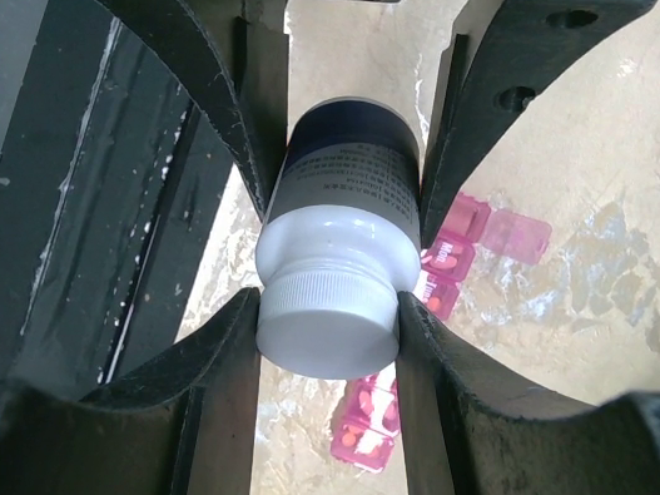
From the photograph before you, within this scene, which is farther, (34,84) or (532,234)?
(34,84)

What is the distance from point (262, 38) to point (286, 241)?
59 millimetres

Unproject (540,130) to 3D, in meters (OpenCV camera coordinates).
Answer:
(0.148, -0.082, 0.342)

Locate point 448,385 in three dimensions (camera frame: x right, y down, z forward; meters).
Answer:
(0.019, 0.022, 0.080)

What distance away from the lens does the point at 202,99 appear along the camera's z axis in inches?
5.06

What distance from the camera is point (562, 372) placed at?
0.36m

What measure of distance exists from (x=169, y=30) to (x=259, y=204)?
0.07 metres

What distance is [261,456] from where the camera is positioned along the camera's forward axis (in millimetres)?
360

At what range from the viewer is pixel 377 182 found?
0.14m

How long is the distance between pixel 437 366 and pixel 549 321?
0.30 metres

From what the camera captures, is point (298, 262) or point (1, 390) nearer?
point (1, 390)

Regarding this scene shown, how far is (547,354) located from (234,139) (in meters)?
0.30

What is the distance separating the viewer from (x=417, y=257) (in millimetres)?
148

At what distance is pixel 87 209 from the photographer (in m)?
0.34

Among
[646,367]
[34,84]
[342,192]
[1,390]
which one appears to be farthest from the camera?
[646,367]

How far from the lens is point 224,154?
1.153 feet

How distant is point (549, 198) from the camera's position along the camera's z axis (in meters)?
0.35

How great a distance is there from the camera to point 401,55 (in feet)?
1.11

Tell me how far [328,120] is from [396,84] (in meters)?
0.20

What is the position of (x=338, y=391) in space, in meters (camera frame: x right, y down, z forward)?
(0.006, 0.104, 0.357)

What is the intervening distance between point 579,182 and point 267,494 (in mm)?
319

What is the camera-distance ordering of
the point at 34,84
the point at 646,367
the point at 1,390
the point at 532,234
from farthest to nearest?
the point at 646,367 > the point at 34,84 > the point at 532,234 > the point at 1,390

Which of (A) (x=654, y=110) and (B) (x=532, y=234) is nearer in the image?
(B) (x=532, y=234)
